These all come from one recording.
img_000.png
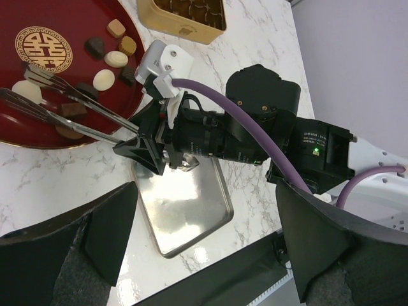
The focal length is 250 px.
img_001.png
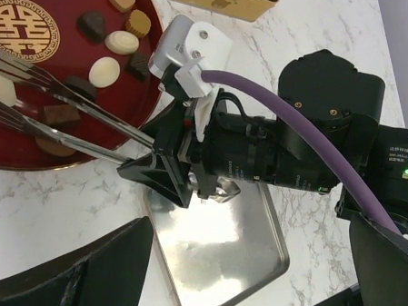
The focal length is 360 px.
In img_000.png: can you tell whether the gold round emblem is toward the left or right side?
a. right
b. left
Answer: b
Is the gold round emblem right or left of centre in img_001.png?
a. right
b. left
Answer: b
